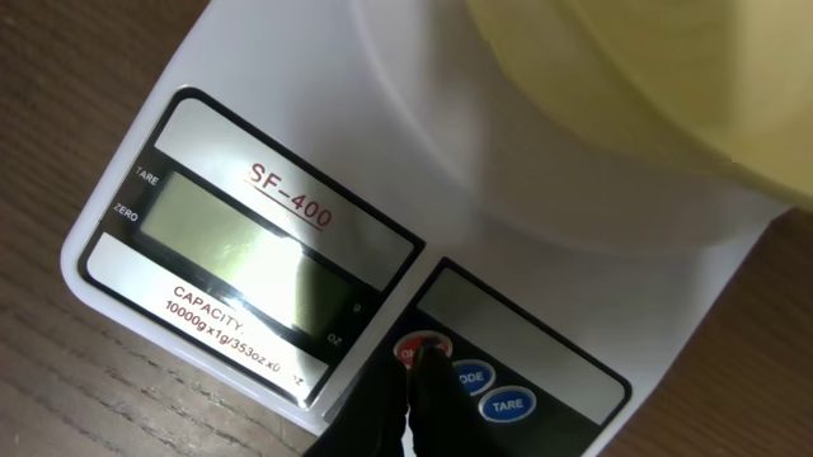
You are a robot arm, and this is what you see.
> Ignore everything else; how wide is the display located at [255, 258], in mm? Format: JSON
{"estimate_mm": 17}
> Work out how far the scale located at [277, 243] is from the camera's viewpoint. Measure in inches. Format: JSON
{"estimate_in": 4.0}
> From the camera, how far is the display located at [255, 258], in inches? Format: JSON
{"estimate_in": 4.0}
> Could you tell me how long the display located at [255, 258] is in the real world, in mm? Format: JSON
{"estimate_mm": 51}
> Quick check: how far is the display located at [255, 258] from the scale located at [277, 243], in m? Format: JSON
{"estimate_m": 0.007}
